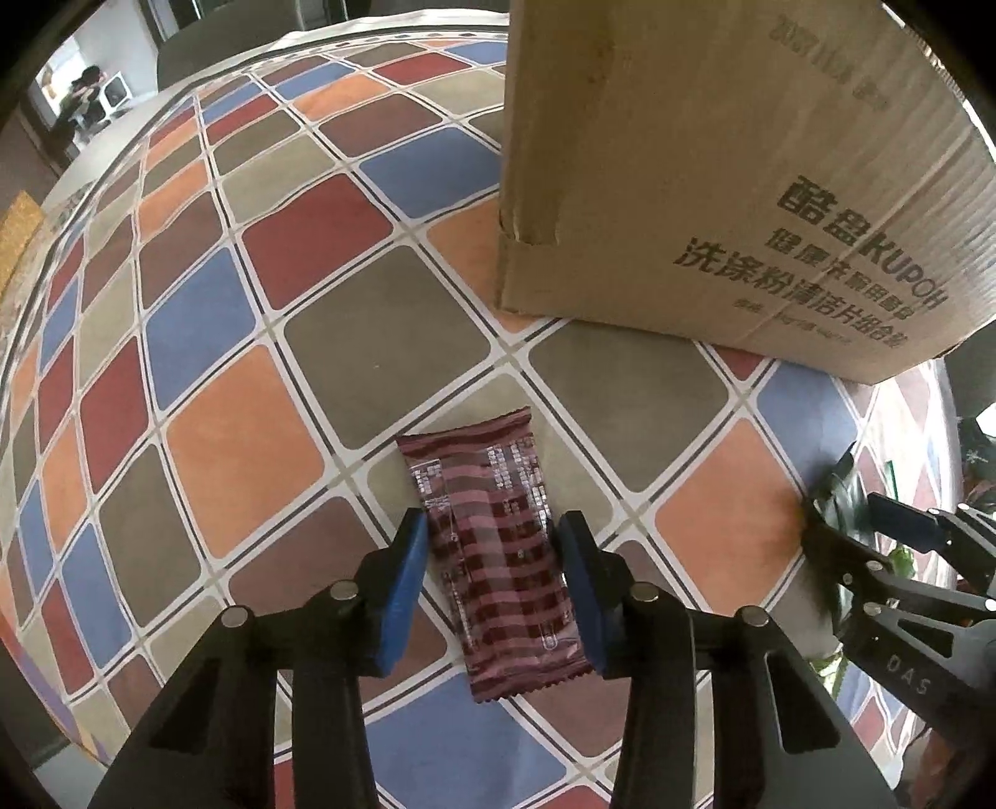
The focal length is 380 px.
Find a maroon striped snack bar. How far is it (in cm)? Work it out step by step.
Pixel: (480, 473)
Edge pixels: (441, 569), (551, 543)
Apparent span = √((551 − 441)² + (569 − 543)²) = 113 px
Actual span ≈ 3.6 cm
Depth = focal length × actual span / apparent span = 380 × 3.6 / 113 = 12.1 cm
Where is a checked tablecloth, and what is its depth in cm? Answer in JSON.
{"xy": [236, 435], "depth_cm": 12.8}
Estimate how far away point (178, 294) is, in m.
0.144
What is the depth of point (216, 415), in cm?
12.9
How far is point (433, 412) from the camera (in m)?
0.133
